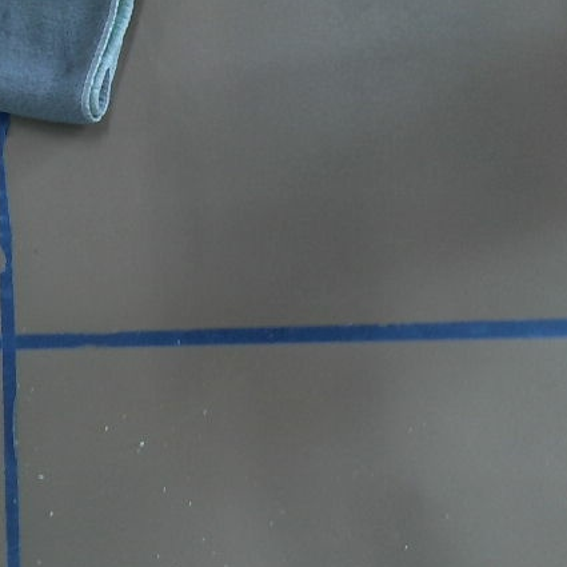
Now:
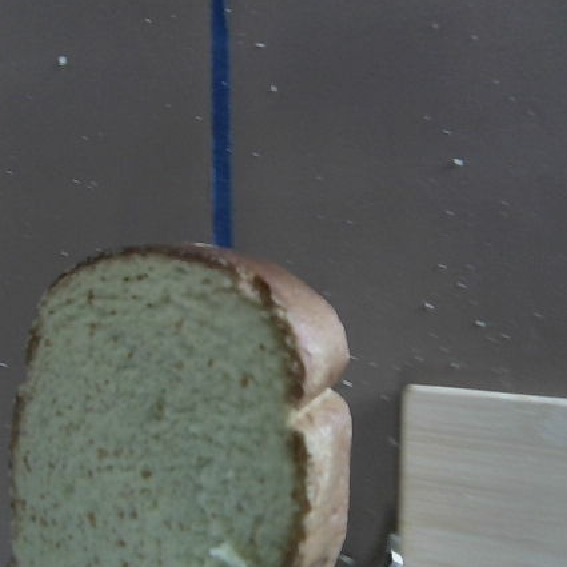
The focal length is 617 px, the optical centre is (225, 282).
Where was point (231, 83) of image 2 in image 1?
[20, 502]
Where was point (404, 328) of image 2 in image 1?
out of view
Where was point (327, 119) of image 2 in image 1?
[90, 546]
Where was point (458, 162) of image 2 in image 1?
out of view
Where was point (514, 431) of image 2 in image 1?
out of view
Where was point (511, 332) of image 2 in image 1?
out of view
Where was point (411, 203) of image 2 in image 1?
out of view
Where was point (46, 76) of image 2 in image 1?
out of view
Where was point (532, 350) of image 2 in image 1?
out of view
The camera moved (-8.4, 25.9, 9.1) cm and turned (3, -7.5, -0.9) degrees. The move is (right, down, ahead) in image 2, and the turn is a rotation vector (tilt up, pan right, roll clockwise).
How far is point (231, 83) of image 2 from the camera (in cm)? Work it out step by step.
Same point in image 1: (20, 502)
Lens distortion: small
Corrected for the turn = (20, 502) rotated by (-3, 7.5, 0.9) degrees = (100, 528)
Disparity in y = 528 − 83 = 445 px
Pixels from centre = 528 − 282 = 246 px
Depth = (focal length × move down − pixels from centre × move ahead) ÷ disparity = (617 × 25.9 − 246 × 9.1) ÷ 445 = (15980.3 − 2238.6) ÷ 445 = 13741.7 ÷ 445 = 30.9 cm
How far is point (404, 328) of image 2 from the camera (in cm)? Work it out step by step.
Same point in image 1: out of view, so can't triangulate
Estimated depth ≈ 27.0 cm
